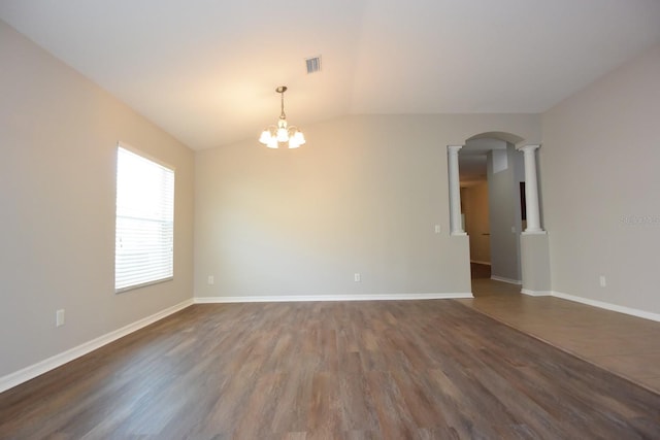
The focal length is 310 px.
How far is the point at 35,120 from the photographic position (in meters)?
2.32

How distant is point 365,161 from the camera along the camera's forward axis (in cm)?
514

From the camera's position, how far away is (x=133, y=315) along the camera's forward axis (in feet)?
11.3

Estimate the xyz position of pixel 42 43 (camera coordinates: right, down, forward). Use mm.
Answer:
(-2145, -1317, 2320)

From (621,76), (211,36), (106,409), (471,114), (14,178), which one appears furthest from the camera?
(471,114)

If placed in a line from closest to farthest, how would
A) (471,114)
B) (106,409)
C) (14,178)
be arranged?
(106,409) → (14,178) → (471,114)

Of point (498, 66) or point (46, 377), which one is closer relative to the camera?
point (46, 377)

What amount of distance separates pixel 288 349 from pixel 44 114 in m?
2.71

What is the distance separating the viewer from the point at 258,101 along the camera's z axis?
4.01 m

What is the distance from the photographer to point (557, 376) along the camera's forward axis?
212 cm

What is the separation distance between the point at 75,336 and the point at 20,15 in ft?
7.94

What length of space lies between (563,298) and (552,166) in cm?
209

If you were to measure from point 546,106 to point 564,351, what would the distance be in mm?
4064

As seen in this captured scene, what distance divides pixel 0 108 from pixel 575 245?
642 cm

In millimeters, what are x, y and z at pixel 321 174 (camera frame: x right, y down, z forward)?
(-144, -746, 5109)

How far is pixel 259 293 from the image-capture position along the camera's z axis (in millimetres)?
4980

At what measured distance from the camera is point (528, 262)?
16.7ft

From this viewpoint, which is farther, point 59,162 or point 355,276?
point 355,276

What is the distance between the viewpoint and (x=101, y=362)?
8.32 ft

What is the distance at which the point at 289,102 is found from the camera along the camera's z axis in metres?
4.27

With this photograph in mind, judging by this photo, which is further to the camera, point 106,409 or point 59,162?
point 59,162

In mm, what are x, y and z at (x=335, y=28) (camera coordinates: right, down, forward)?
(55, -1874, 3035)

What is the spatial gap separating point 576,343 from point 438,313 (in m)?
1.47
